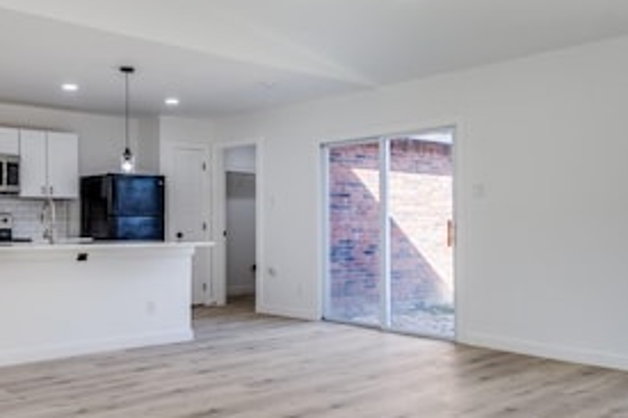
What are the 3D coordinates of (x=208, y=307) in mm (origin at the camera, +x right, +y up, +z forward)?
(-1404, -1307, 8607)

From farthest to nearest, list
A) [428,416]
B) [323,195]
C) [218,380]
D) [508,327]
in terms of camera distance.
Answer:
[323,195]
[508,327]
[218,380]
[428,416]

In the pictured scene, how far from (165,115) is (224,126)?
0.81 meters

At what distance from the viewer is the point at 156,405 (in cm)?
403

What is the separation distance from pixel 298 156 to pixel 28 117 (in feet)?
10.8

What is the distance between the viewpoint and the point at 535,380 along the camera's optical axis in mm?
4862

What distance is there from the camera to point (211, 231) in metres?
8.86

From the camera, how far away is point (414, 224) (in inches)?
273

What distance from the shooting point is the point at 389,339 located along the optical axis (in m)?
6.41

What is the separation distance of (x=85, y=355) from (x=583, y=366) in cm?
407

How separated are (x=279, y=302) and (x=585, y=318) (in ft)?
11.9

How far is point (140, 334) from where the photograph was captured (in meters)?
5.87

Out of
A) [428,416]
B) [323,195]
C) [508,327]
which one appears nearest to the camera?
[428,416]

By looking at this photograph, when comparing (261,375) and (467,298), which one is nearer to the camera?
(261,375)

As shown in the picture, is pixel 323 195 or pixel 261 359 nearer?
pixel 261 359

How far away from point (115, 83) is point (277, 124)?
2.18 metres

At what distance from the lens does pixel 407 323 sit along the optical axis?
6.90 meters

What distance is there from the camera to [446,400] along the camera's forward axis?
4.25m

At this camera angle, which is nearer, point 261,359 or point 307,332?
point 261,359

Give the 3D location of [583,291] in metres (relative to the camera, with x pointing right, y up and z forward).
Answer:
(2.17, -0.68, 5.50)

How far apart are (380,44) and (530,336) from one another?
284 centimetres

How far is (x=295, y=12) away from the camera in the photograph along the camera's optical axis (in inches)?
214

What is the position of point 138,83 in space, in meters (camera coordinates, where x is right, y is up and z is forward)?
(-1.77, 1.24, 6.56)
